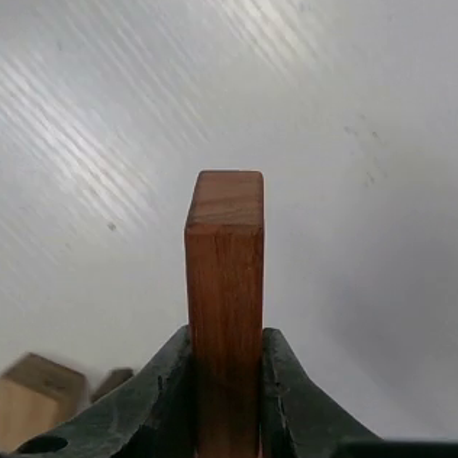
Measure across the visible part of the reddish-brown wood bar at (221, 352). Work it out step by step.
Real span ≈ 1.5 cm
Endpoints: (193, 352), (262, 352)
Span in the image = 262 - 193 = 69 px
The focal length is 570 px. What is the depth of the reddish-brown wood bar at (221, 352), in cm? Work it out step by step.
Distance from the camera = focal length × real span / span in the image = 570 × 1.5 / 69 = 12.4 cm
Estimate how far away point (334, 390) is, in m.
0.26
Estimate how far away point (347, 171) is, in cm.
23.6
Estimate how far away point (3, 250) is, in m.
0.26
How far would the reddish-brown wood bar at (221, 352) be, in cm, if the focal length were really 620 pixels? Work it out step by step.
Distance from the camera = focal length × real span / span in the image = 620 × 1.5 / 69 = 13.5 cm
